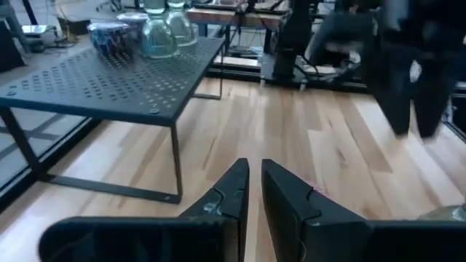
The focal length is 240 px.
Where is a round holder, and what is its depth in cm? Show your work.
Location: (109, 33)
Opposite edges: (90, 39), (128, 37)
Span in pixels = sqrt((128 - 90)^2 + (39 - 37)^2) = 38 px
True span ≈ 5.7 cm
Depth = focal length * true span / span in pixels = 240 * 5.7 / 38 = 36.0 cm
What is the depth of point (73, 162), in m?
0.366
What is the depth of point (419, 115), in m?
0.211
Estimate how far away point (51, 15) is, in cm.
360.5
